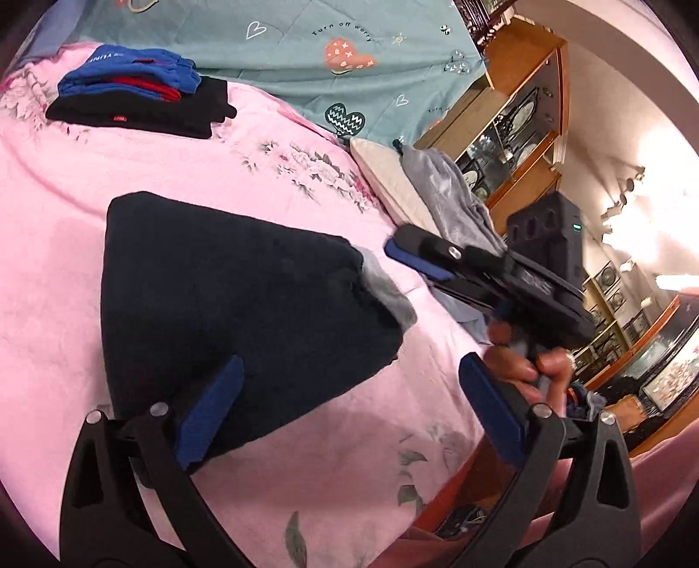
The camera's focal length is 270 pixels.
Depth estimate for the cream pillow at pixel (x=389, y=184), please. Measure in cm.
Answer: 68.9 cm
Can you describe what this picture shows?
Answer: A wide-angle view shows a dark folded garment on a pink floral cloth, with a small stack of folded clothes behind it, a hand holding a black gripper device on the right, and black gripper jaws with blue pads in front.
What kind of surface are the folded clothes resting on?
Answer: They are resting on a pink cloth with a floral pattern, which looks like a bedspread.
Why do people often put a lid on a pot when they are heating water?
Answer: A lid traps heat and steam, so the water boils sooner and less energy is used.
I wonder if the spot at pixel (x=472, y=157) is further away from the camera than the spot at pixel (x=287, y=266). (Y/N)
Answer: Y
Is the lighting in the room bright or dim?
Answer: The room is brightly lit, with a strong glare on the right side.
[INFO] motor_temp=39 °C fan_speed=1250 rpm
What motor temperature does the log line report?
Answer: The log line reports a motor temperature of 39 °C.
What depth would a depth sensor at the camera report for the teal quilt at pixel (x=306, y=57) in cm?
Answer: 49.3 cm
